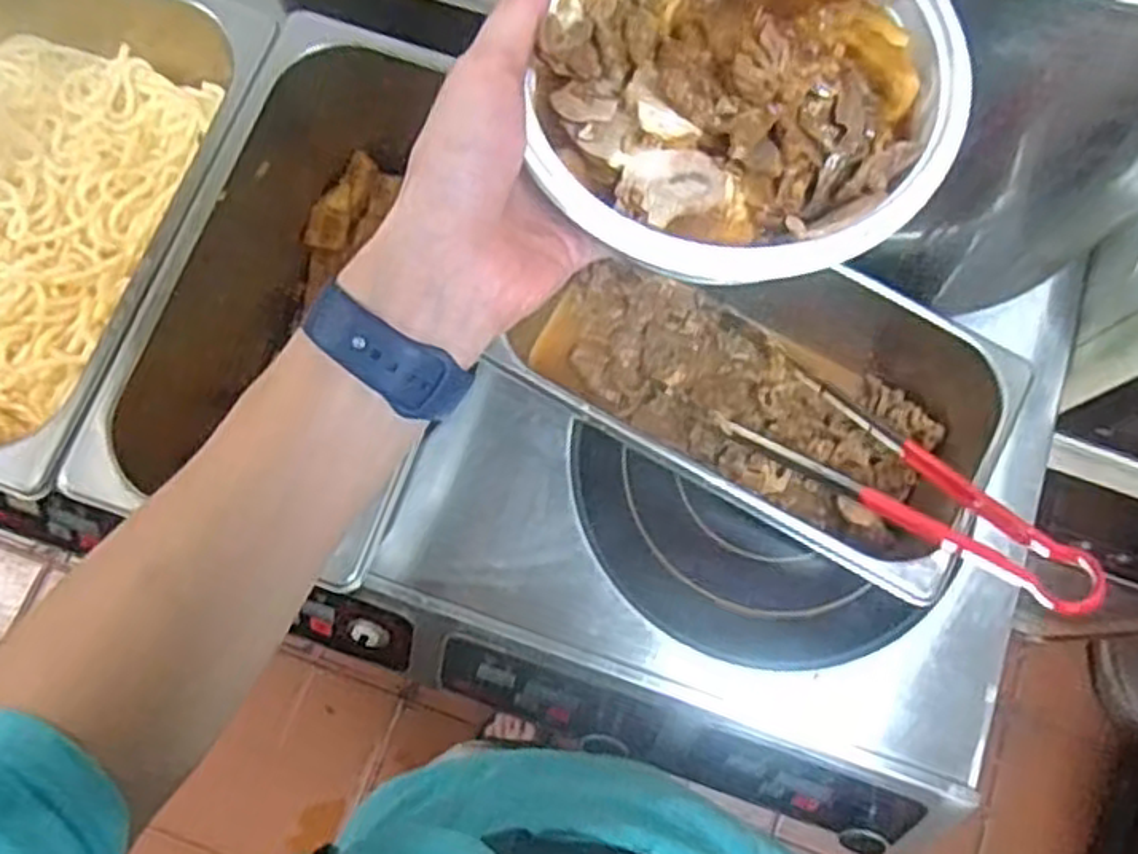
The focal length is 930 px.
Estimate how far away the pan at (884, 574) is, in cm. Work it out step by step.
Edges: (536, 313), (1024, 585)
Real size ≈ 37.2 cm
Size in pixels = √((1024 − 536)² + (585 − 313)²) = 559 px
Distance from the camera = focal length × real size / size in pixels = 930 × 37.2 / 559 = 61.9 cm
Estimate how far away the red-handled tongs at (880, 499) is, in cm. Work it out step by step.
Edges: (719, 413), (1090, 614)
Real size ≈ 25.5 cm
Size in pixels = √((1090 − 719)² + (614 − 413)²) = 422 px
Distance from the camera = focal length × real size / size in pixels = 930 × 25.5 / 422 = 56.2 cm
